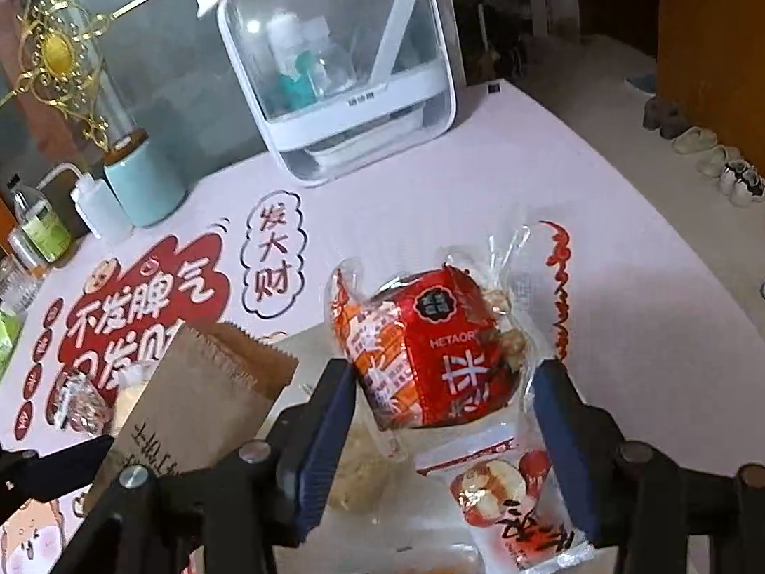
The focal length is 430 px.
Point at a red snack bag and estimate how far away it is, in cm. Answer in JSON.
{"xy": [429, 351], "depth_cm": 11.5}
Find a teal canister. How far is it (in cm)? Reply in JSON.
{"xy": [144, 180], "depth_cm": 53.0}
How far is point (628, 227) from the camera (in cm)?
40.8
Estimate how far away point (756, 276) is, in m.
1.150
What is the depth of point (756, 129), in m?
1.361
